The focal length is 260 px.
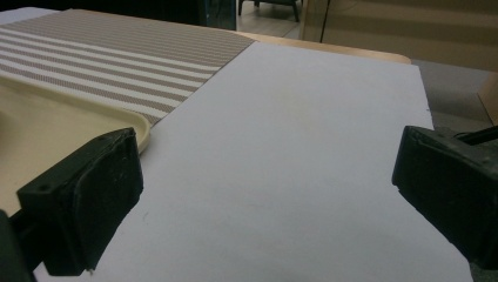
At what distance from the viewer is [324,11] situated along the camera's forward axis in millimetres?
1310

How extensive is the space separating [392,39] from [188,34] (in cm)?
122.5

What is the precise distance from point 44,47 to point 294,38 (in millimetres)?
2470

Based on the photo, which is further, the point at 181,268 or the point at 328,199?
the point at 328,199

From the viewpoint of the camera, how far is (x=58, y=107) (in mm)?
248

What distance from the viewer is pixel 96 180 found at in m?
0.06

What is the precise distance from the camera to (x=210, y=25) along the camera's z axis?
1686 millimetres

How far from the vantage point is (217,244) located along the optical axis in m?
0.14

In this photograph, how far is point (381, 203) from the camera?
16.7cm

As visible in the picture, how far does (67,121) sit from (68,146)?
1.52 inches

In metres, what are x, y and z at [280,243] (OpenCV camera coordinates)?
(0.019, 0.058, 0.146)

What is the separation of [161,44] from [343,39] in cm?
121.3

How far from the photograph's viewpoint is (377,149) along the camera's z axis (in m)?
0.21

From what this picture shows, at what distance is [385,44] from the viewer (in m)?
1.30

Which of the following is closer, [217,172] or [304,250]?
[304,250]

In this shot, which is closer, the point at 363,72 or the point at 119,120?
the point at 119,120

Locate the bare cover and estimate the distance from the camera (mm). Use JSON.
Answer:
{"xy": [294, 146], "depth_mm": 213}

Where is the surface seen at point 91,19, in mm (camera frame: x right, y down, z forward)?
(-319, -249, 514)
